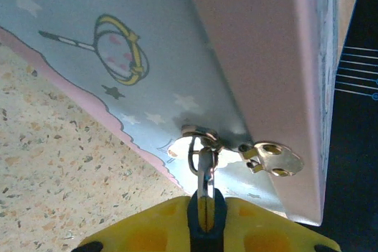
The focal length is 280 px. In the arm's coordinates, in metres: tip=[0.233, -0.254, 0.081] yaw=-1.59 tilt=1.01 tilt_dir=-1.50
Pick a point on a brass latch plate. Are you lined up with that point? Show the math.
Brass latch plate: at (272, 156)
Where the gripper would land if lowered vertically: (79, 151)
Offset right in the image: about 0.008 m
Offset up in the image: about 0.024 m
Image right, in the arm's axes = (cos(yaw), sin(yaw)) = (cos(-1.59), sin(-1.59)) = (-0.019, -1.000)
Image up, in the arm's axes = (-sin(yaw), cos(yaw)) = (1.000, -0.019)
Move = offset right * image right + offset up * image up = 0.008 * (-0.019, -1.000) + 0.024 * (1.000, -0.019) = (0.024, -0.008) m
New position = tip + move = (0.233, -0.254) + (0.024, -0.008) = (0.257, -0.262) m
Length of the move = sqrt(0.024^2 + (-0.008)^2) = 0.025 m
Lined up (within 0.02 m)? 0.025 >= 0.02, so no
